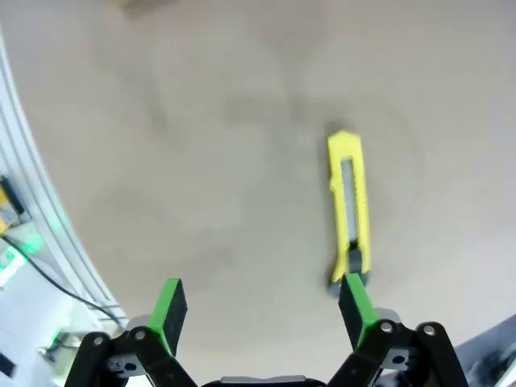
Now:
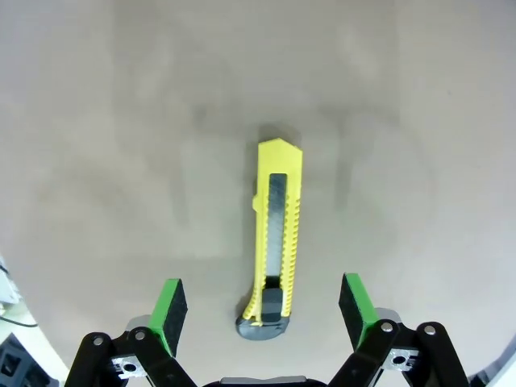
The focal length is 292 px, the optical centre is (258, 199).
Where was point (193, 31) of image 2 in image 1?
[260, 61]
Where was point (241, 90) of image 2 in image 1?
[307, 101]
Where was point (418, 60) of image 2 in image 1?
[430, 50]
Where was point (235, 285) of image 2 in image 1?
[322, 255]
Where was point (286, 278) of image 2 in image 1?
[363, 240]
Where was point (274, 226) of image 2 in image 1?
[348, 201]
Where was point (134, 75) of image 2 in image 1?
[219, 103]
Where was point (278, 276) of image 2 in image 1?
[355, 239]
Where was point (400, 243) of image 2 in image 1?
[444, 195]
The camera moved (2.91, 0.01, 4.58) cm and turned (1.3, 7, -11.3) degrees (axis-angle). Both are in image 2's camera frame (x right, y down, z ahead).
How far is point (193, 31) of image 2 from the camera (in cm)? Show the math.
Match in image 1: (260, 61)
Lens distortion: too large to triangulate
Estimated depth ~ 12.4 cm
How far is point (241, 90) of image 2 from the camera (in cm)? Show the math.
Match in image 1: (307, 101)
Lens distortion: too large to triangulate
Estimated depth ~ 13.8 cm
